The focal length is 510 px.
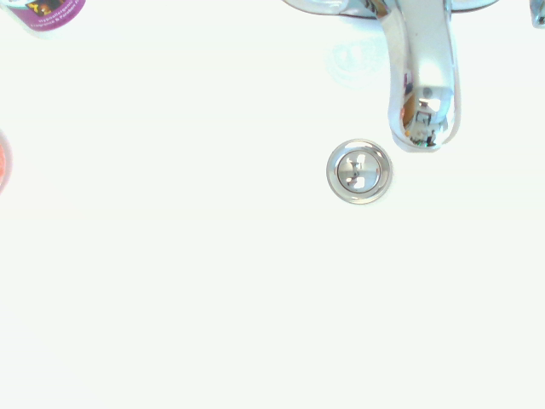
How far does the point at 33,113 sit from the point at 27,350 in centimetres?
22.2

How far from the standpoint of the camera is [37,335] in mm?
481

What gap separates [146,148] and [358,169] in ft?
0.661

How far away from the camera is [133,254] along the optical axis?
0.486 metres

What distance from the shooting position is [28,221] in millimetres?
492

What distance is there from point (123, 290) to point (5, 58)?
252 mm

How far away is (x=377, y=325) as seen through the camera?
18.57 inches

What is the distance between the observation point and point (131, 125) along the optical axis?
1.625 ft

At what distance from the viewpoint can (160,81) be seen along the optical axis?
49.8 cm

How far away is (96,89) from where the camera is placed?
1.637 feet

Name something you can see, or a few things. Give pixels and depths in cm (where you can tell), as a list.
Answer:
- drain [359,171]: 47.7 cm
- short spout [421,77]

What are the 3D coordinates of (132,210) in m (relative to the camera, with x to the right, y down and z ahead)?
(-0.133, 0.011, 0.489)

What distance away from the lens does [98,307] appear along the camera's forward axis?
0.482 metres

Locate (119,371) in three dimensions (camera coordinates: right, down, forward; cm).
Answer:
(-14.1, 15.7, 47.6)
